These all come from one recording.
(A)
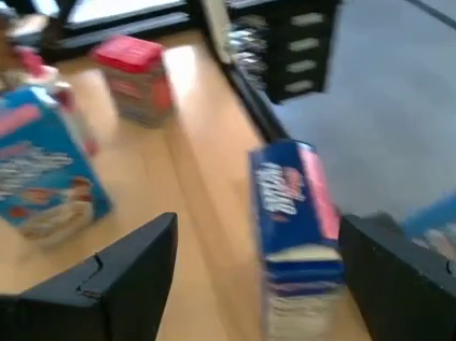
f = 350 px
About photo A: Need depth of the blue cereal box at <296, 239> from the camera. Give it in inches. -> 6.0
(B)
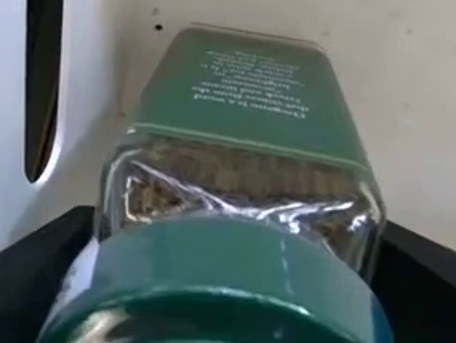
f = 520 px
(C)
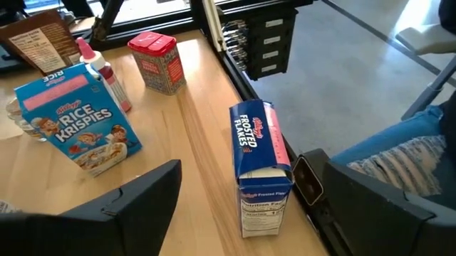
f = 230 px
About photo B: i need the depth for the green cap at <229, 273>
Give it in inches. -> 2.5
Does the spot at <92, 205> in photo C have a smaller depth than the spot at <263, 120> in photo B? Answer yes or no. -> Yes.
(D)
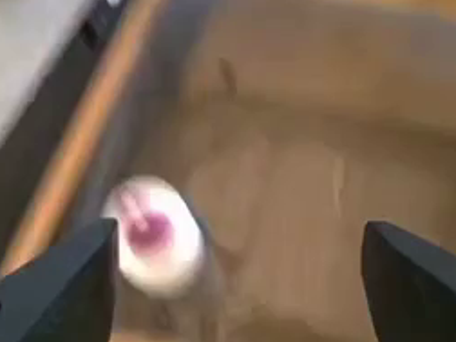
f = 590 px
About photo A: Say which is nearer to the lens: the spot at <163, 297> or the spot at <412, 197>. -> spot at <163, 297>
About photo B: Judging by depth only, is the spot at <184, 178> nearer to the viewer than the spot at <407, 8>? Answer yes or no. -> Yes.
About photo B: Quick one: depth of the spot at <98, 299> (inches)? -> 2.4
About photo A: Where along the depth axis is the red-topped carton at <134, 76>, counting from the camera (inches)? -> 13.6
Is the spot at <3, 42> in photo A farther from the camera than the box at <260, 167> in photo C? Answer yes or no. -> Yes.
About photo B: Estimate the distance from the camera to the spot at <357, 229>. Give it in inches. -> 3.3
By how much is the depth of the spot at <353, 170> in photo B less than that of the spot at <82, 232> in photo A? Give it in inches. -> 8.9
